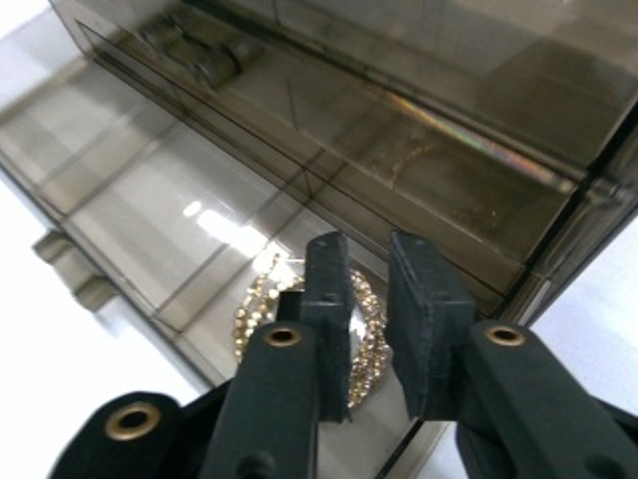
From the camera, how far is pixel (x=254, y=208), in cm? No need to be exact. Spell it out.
Sixteen centimetres
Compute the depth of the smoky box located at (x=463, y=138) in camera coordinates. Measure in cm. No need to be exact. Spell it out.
Eight centimetres
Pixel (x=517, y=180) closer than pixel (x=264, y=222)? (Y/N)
Y
